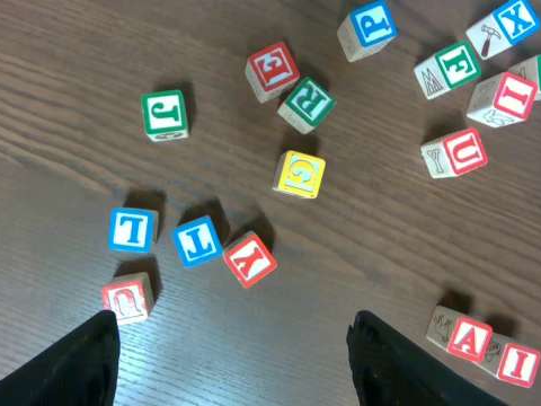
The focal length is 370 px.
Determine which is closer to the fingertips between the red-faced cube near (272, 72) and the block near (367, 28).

The red-faced cube.

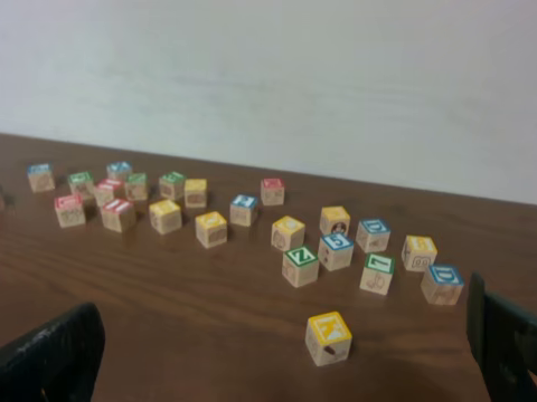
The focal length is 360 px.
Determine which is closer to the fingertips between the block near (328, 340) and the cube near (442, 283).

The block.

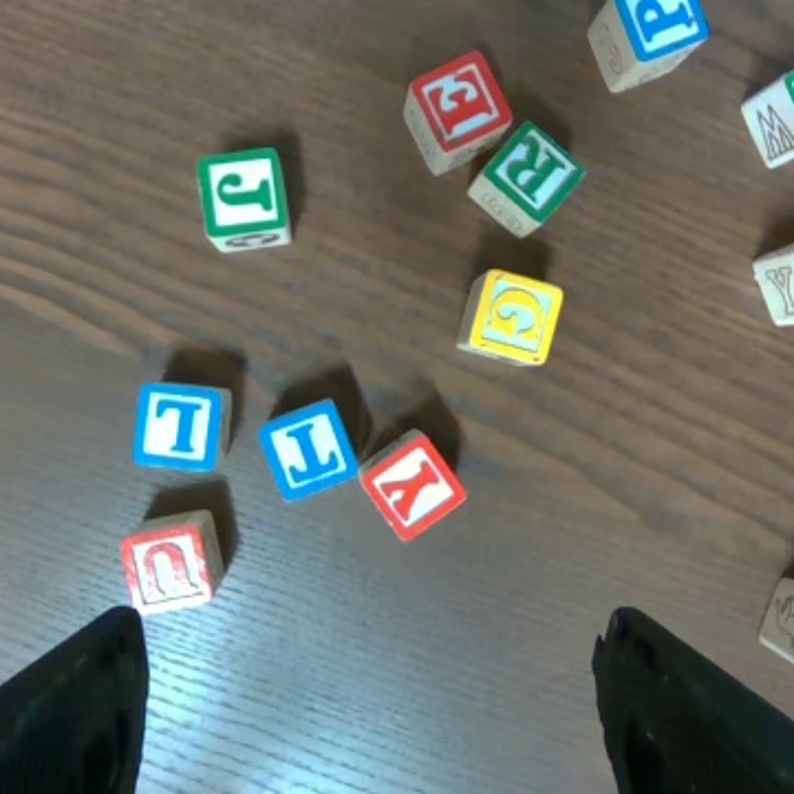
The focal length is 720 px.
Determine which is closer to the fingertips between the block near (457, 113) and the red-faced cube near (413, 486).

The red-faced cube.

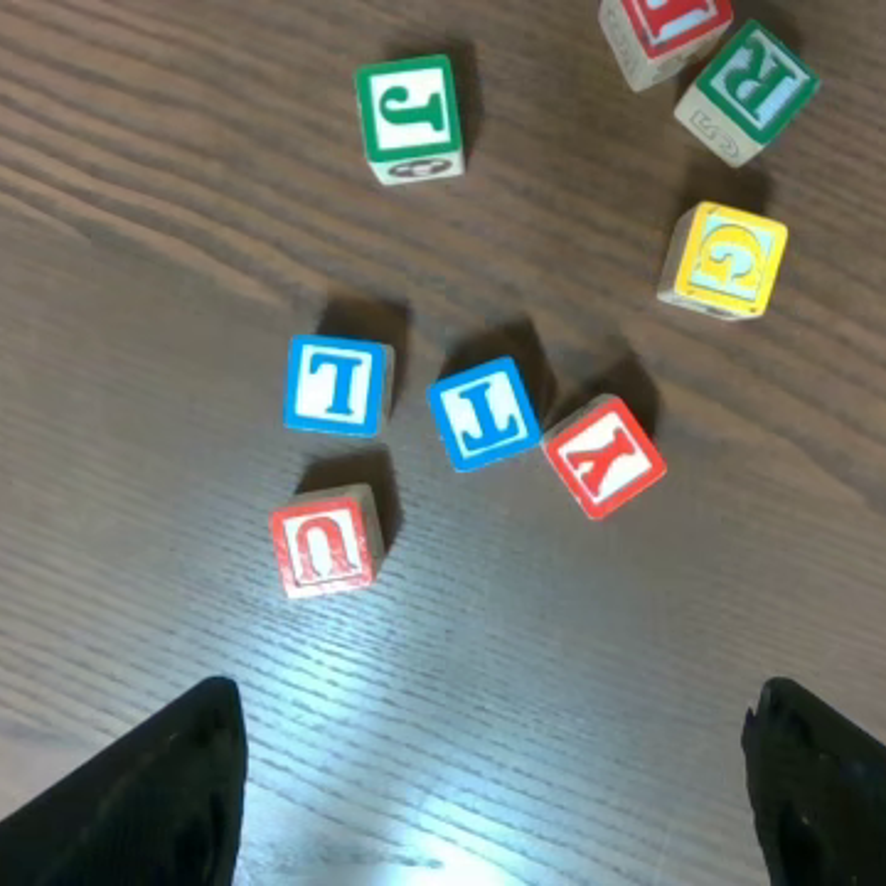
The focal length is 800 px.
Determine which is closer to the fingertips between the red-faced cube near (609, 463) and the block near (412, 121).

The red-faced cube.

